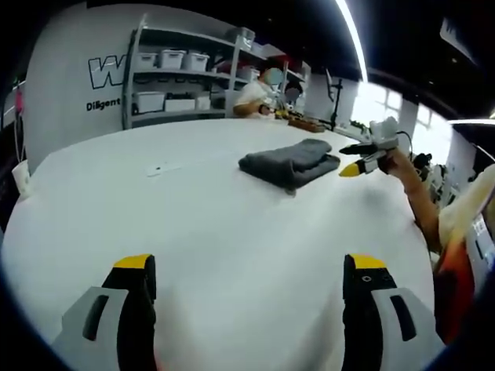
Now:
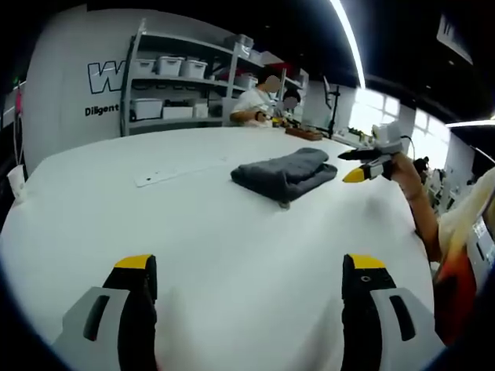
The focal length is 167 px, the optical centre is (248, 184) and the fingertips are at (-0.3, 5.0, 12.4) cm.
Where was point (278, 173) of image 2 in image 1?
[284, 162]
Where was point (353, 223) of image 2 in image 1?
[355, 213]
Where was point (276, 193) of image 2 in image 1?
[283, 181]
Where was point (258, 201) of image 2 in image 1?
[264, 190]
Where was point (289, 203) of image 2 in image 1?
[295, 190]
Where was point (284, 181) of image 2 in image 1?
[291, 169]
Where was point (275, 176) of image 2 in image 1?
[282, 164]
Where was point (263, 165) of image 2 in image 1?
[270, 154]
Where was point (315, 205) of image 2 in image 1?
[319, 195]
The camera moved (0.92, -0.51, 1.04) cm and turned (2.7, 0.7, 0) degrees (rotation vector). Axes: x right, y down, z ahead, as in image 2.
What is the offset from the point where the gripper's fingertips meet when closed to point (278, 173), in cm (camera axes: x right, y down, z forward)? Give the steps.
Match in image 1: (284, 162)
Lens distortion: small
Corrected for the turn = (284, 162) rotated by (-2.7, -0.7, 0) degrees = (282, 170)
Parallax in x = 282 - 278 = 4 px, too small to triangulate
Estimated depth: about 29.3 cm
Right of the camera = (x - centre x) * depth / focal length = (278 - 248) * 29.3 / 167 = 5.3 cm
Down from the camera = (y - centre y) * depth / focal length = (173 - 184) * 29.3 / 167 = -1.9 cm
Offset = (right, down, depth) - fingertips = (5.3, -1.9, 29.3) - (-0.3, 5.0, 12.4) = (5.6, -6.9, 16.9) cm
Between the fingers? no
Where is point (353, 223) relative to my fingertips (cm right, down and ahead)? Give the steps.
Match in image 1: (355, 213)
Lens distortion: too large to triangulate
Estimated depth: about 27.1 cm
Right of the camera: about 20.2 cm
Down from the camera: about 7.6 cm
Offset = (right, down, depth) - fingertips = (20.2, 7.6, 27.1) - (-0.3, 5.0, 12.4) = (20.5, 2.6, 14.7) cm
Between the fingers? no
